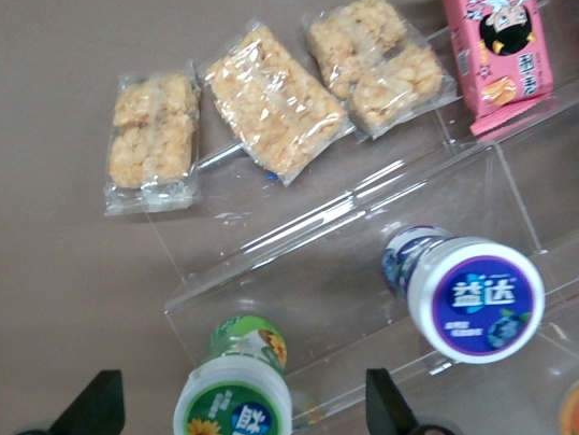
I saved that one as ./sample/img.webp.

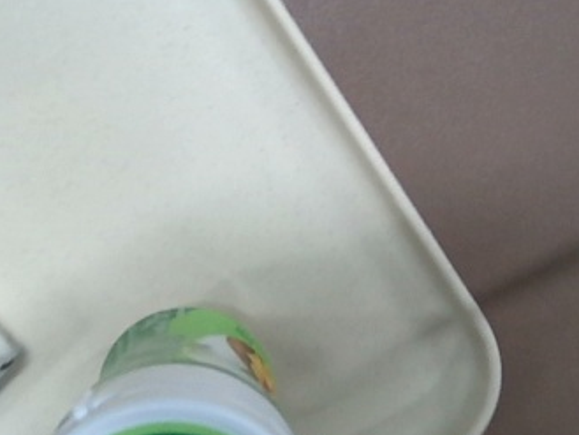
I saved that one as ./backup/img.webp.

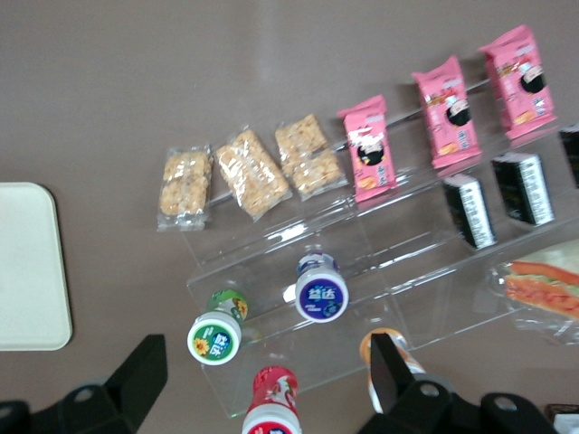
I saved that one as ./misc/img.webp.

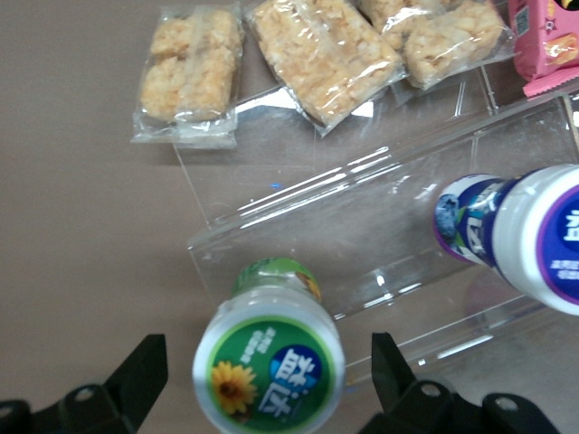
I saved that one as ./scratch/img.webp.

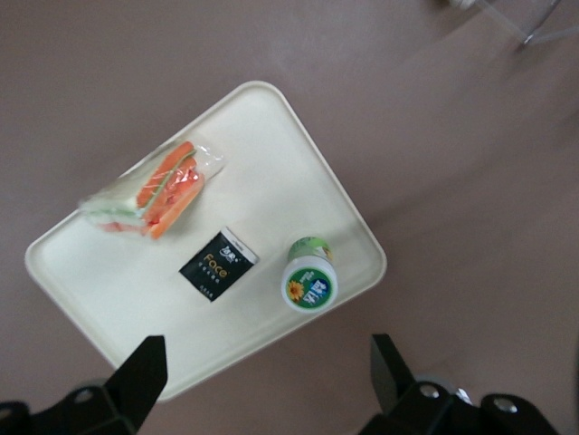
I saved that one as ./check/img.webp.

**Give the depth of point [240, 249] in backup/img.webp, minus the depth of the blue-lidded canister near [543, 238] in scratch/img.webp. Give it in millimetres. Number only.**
89

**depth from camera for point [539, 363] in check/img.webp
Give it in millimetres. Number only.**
432

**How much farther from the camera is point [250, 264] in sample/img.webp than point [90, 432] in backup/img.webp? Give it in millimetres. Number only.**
154

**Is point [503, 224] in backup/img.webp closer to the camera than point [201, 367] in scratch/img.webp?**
No

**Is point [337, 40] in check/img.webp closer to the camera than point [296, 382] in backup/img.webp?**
No

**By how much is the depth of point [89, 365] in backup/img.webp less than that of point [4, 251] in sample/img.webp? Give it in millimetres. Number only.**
133

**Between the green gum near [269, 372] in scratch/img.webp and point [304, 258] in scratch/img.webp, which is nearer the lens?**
green gum near [269, 372] in scratch/img.webp

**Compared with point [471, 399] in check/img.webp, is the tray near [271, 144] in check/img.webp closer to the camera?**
Yes

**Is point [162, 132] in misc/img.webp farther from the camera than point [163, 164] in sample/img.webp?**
Yes

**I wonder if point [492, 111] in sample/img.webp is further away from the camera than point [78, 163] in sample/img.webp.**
No

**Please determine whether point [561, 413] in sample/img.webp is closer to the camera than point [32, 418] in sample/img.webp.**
Yes

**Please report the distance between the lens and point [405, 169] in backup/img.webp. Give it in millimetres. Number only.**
206

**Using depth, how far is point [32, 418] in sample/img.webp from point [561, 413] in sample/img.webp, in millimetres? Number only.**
406

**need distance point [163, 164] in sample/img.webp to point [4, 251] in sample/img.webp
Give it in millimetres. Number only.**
181

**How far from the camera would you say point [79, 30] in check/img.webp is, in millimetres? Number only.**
364

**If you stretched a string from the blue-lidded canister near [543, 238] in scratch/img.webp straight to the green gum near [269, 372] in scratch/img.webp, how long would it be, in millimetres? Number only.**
105

